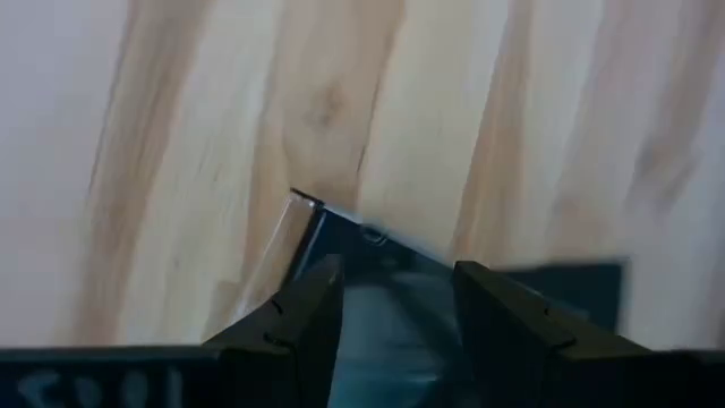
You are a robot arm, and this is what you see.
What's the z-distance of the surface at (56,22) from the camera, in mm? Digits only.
113
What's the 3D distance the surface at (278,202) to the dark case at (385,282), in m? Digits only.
0.058
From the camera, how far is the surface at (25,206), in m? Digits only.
0.116
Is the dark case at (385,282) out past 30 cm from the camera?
no
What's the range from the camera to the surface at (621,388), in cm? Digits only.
4.6
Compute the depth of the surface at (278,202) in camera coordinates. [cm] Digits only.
14.3
